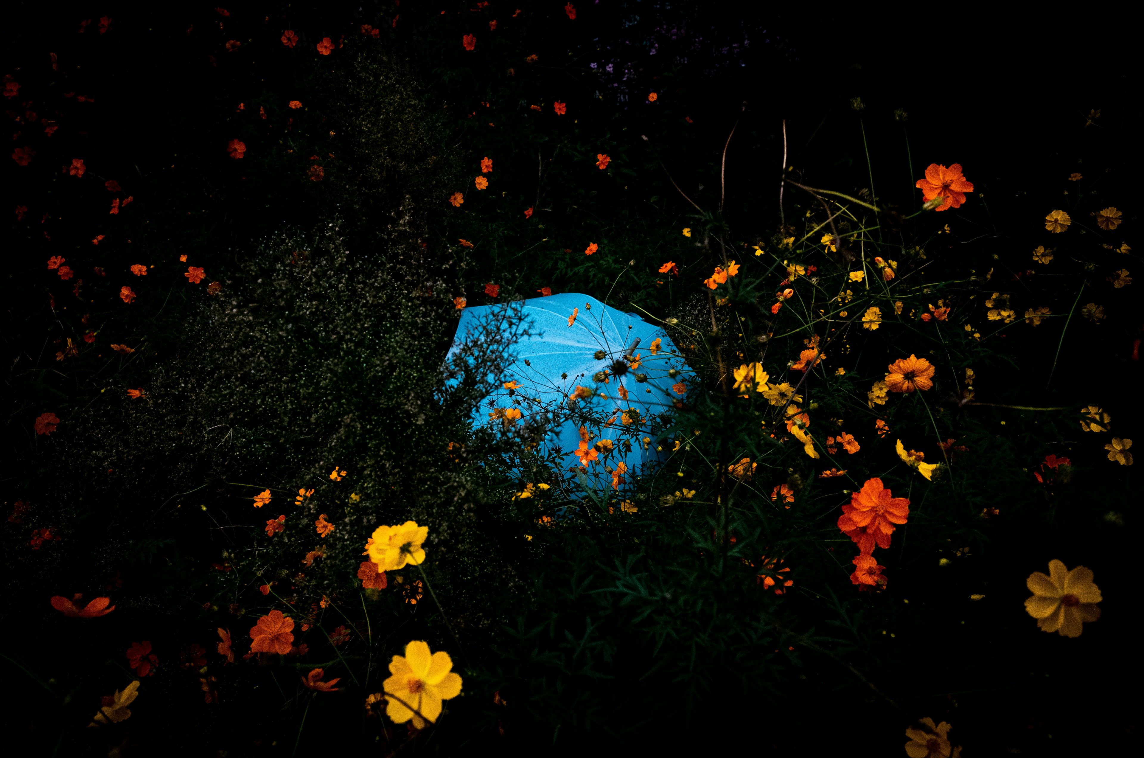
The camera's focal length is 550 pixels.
Tell me whether the orange cosmos flower at (x=873, y=515) is closer to the camera than the yellow cosmos flower at (x=420, y=685). Answer in JSON. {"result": false}
which is nearer, the surface at (x=1053, y=613) or the surface at (x=96, y=458)
Answer in JSON. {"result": "surface at (x=1053, y=613)"}
Given the surface at (x=1093, y=650) and the surface at (x=420, y=463), return the one farther from the camera. Answer in JSON. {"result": "surface at (x=420, y=463)"}
how far apart the yellow cosmos flower at (x=420, y=685) and the orange cosmos flower at (x=873, y=515)
In centimeters, please. Answer in JSON. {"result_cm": 40.9}
